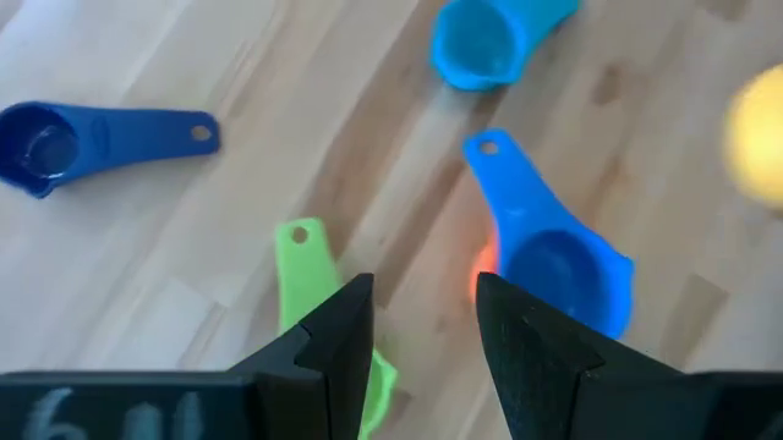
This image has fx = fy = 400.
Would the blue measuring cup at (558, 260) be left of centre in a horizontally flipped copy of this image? Yes
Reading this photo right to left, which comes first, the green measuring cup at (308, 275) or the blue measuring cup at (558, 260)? The blue measuring cup
